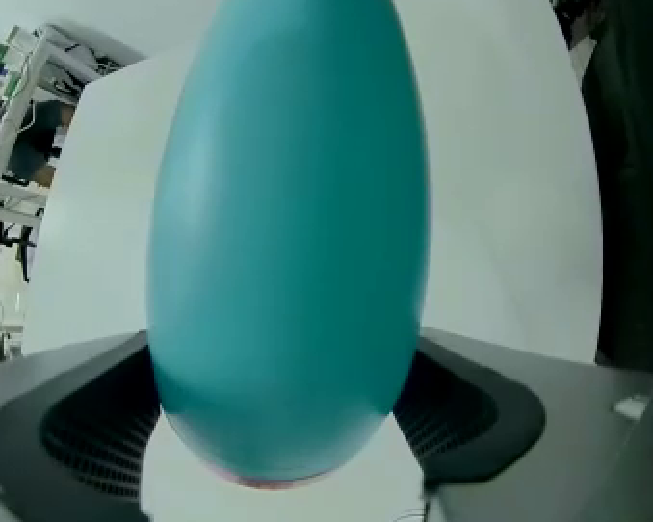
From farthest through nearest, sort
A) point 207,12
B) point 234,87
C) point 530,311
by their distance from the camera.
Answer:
point 207,12, point 530,311, point 234,87

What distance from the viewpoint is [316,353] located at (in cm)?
6.0

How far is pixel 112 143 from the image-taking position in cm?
35.8

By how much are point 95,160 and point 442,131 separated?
1.661ft

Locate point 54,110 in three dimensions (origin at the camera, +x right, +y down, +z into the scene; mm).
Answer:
(-1593, -814, 1100)

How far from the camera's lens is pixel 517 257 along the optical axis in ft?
0.68

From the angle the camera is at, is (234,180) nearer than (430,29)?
Yes

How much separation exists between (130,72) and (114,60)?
1.42 metres

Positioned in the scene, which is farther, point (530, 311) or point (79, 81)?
point (79, 81)

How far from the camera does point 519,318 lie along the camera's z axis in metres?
0.21

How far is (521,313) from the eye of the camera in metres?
0.21

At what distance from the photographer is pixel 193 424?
2.70 inches

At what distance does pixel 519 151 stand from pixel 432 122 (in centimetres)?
7.4

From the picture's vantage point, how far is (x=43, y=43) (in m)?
0.71

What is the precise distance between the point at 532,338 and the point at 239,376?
0.734 ft

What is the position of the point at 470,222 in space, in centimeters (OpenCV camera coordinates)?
(11.0, -2.6, 21.6)

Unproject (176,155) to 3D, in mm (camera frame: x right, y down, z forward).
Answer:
(-30, -21, 50)

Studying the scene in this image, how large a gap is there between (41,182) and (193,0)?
136.7cm

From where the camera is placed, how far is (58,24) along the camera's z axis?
0.76 metres

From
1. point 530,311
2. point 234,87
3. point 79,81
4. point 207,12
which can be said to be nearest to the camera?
point 234,87

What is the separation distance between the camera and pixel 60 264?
1.240ft

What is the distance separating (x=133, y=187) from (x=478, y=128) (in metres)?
0.41

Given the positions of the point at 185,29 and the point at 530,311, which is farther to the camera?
the point at 185,29
